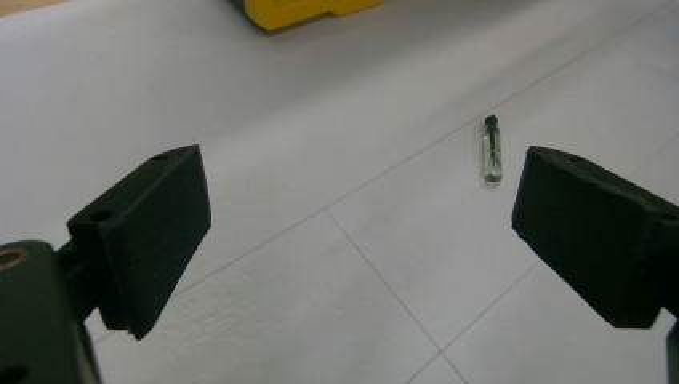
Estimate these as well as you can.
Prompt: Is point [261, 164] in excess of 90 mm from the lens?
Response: Yep.

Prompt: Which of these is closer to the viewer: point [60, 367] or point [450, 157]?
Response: point [60, 367]

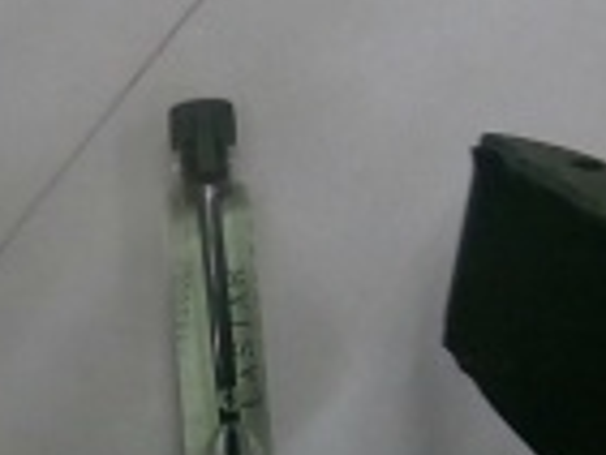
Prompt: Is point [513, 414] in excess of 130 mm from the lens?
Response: Nope.

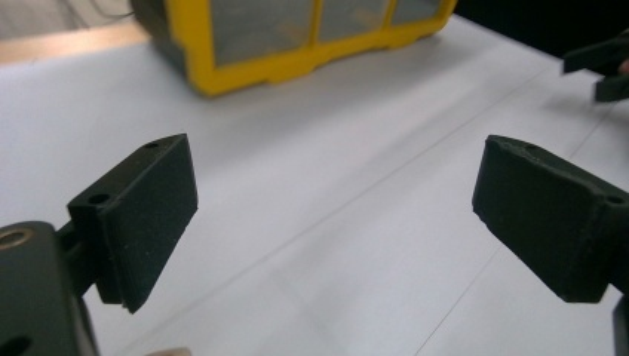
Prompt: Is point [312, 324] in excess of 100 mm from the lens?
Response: Yep.

